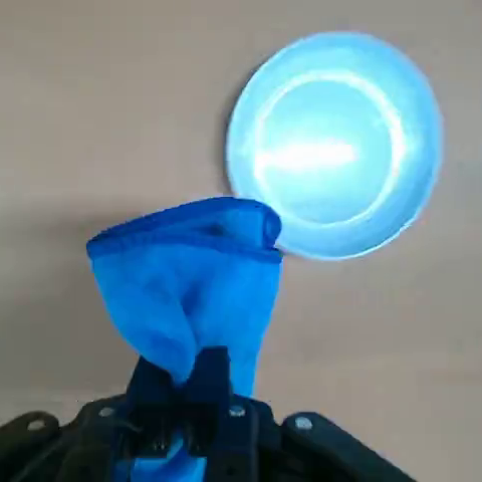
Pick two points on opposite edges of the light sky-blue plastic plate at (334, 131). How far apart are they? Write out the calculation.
True size ~ 19.7 cm
Opposite edges: (267, 60), (407, 226)
Apparent size = sqrt((407 - 267)**2 + (226 - 60)**2) = 217 px
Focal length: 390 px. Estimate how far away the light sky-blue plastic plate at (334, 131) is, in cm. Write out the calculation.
Depth = focal length * true size / apparent size = 390 * 19.7 / 217 = 35.4 cm
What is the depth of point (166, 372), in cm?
12.8
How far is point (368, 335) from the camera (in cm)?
39.7
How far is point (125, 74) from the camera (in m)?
0.338
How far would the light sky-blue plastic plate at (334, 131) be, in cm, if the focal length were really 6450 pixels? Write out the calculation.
Depth = focal length * true size / apparent size = 6450 * 19.7 / 217 = 585.6 cm
